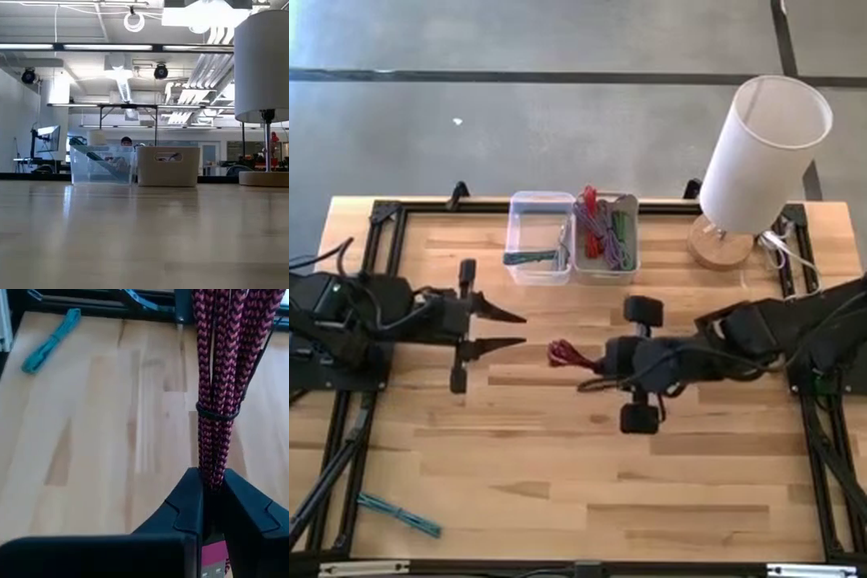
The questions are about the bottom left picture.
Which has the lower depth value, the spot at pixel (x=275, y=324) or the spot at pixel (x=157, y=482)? The spot at pixel (x=157, y=482).
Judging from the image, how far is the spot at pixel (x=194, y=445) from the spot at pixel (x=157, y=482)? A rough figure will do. 9 cm.
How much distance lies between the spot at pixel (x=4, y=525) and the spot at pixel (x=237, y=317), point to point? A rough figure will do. 40 cm.
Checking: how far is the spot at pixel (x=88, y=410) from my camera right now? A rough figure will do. 45 cm.
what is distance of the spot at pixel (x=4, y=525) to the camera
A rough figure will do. 37 cm.
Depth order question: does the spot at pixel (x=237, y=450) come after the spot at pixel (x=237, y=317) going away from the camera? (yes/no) Yes.
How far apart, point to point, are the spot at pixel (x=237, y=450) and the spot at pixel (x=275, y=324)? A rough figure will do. 33 cm.
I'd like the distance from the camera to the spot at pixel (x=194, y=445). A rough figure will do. 42 cm.
